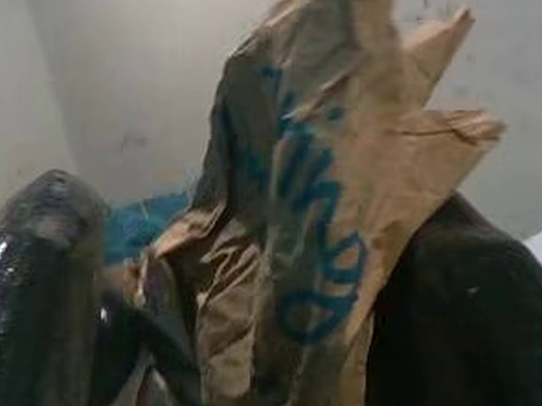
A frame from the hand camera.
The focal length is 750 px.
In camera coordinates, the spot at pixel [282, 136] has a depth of 7.3 cm.
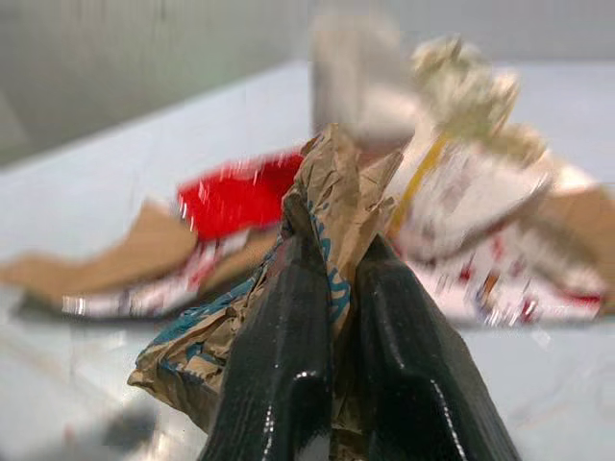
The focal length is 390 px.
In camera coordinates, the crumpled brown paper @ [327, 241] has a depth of 7.6 cm.
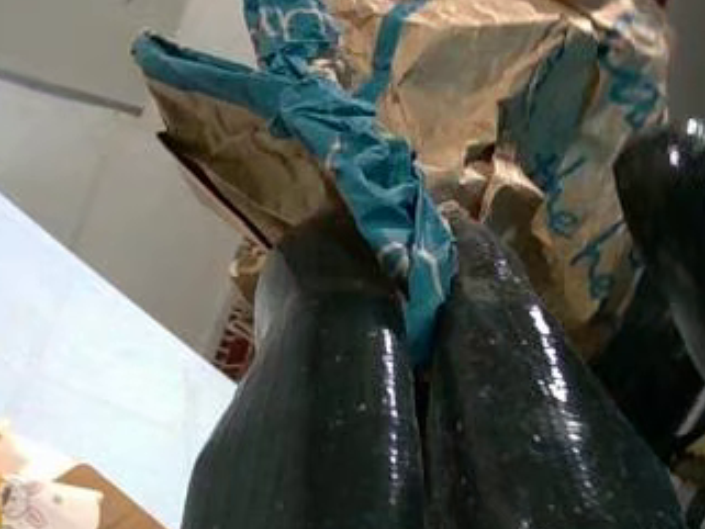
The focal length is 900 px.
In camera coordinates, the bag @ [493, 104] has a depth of 12.4 cm.
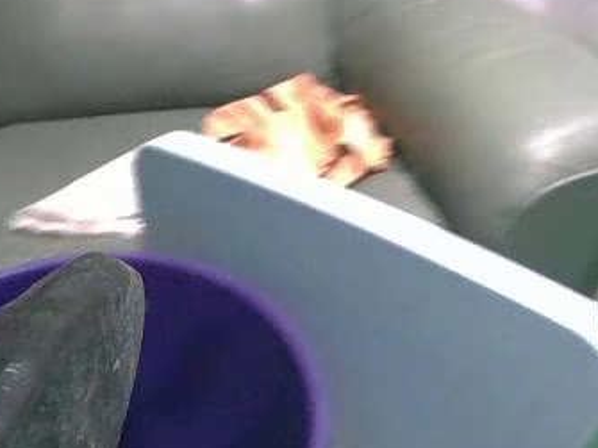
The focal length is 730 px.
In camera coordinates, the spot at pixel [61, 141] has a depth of 95.8 cm.
